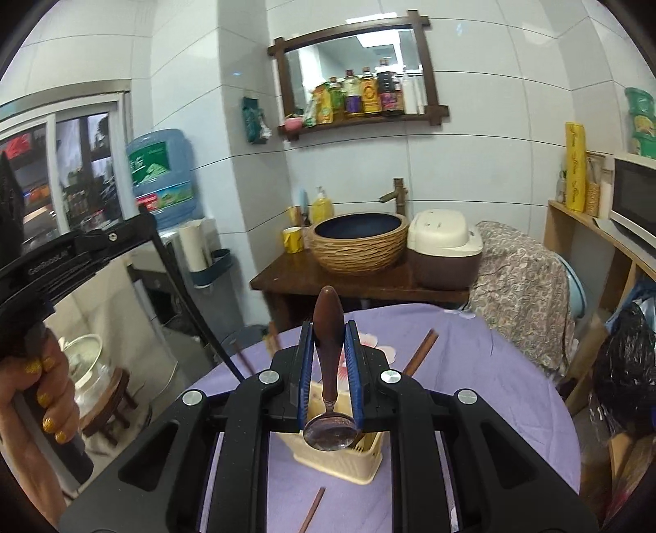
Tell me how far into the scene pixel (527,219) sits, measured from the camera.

approx. 884 mm

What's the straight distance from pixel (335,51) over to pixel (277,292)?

approx. 1101 mm

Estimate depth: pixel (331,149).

approx. 1078 mm

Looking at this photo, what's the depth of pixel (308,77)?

approx. 950 mm

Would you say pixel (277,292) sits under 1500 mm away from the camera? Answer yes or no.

yes

